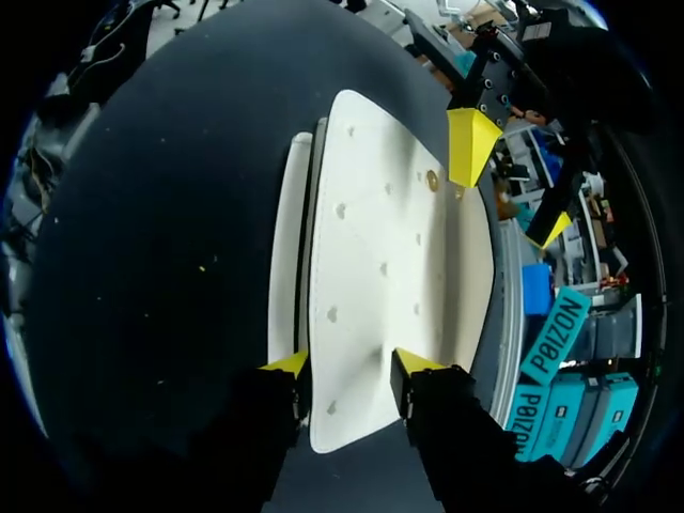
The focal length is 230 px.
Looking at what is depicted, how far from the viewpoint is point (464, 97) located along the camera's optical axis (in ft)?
0.258

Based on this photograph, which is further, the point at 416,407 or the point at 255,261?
the point at 255,261

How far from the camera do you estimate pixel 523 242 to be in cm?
78.6

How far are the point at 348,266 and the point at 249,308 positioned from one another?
2.75 inches

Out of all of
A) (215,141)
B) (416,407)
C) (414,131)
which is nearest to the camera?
(416,407)

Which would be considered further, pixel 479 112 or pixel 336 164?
pixel 336 164

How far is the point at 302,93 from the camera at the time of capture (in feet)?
0.555

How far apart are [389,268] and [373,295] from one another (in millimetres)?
19

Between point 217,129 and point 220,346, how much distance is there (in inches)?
5.83

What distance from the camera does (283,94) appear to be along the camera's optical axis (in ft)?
0.512

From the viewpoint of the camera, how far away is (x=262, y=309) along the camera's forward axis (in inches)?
5.22

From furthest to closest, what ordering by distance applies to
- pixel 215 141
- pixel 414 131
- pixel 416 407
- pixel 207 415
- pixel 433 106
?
pixel 433 106
pixel 414 131
pixel 215 141
pixel 207 415
pixel 416 407

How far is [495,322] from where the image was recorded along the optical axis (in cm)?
39.4

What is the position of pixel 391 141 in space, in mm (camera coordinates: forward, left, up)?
(131, -25, 81)

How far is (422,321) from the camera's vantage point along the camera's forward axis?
0.148m

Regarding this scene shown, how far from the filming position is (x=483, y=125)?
76 millimetres

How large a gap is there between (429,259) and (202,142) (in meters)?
0.182

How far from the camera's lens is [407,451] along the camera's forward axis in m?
0.198

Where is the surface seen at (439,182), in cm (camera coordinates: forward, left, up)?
(17.0, -7.1, 6.9)

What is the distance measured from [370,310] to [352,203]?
55 millimetres

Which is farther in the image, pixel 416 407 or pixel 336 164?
pixel 336 164

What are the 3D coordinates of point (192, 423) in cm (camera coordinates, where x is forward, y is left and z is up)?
(8.8, 10.1, -9.9)

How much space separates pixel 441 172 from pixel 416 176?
0.046m
